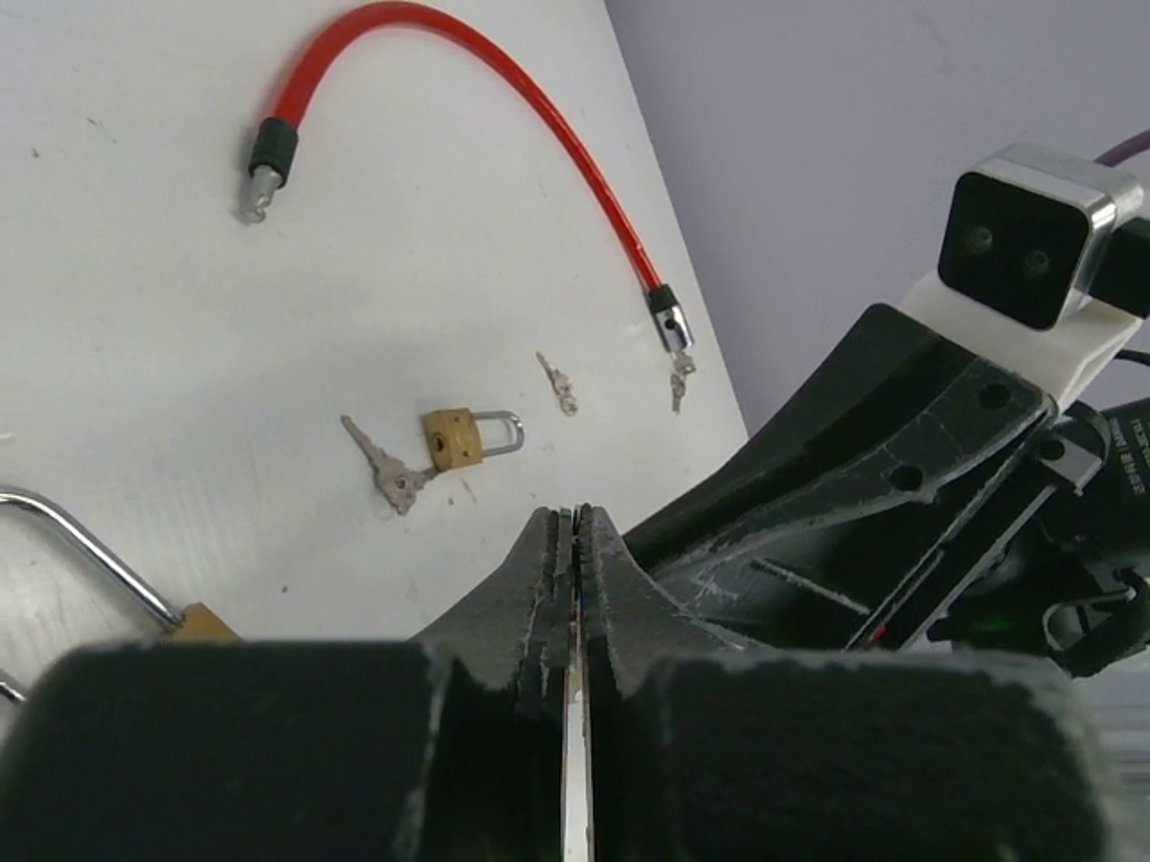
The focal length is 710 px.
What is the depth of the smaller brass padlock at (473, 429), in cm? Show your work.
Actual size ≈ 2.5 cm
Opposite edges: (469, 412), (481, 459)
Size in pixels = sqrt((481 - 469)^2 + (459 - 412)^2) = 49 px
Distance = focal length * actual size / size in pixels = 710 * 2.5 / 49 = 36.2 cm
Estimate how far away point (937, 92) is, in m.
0.675
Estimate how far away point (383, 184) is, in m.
0.372
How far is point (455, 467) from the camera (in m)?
0.355
